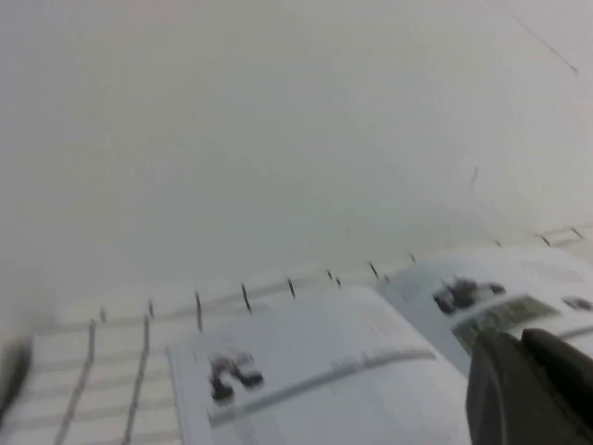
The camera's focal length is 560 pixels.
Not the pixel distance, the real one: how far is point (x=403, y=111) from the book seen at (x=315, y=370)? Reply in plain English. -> Approximately 275 mm.
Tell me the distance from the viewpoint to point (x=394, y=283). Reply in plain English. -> 577 mm.
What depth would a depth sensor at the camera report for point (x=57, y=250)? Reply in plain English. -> Approximately 544 mm.
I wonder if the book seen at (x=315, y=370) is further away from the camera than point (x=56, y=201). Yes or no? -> No
